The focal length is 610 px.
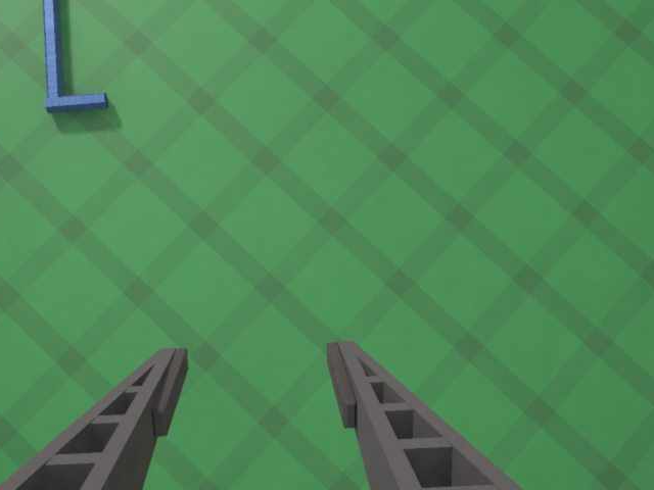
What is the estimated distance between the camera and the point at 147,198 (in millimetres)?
209

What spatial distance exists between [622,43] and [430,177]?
3.51 inches

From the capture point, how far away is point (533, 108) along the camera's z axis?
22.5cm

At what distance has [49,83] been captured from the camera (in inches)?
8.10

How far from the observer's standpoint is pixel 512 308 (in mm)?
215

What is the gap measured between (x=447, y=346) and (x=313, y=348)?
46mm

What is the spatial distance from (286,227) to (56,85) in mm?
94

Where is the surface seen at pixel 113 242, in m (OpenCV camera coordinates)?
(-0.074, -0.001, 0.206)

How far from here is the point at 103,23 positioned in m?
0.22

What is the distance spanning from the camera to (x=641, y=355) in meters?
0.22

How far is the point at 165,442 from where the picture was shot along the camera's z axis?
199 mm

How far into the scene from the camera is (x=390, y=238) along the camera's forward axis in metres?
0.21

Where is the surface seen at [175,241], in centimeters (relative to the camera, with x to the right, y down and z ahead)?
(-5.3, -0.1, 20.8)

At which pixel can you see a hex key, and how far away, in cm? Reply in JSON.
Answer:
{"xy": [56, 68], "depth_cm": 20.7}

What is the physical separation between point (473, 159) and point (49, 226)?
0.497ft
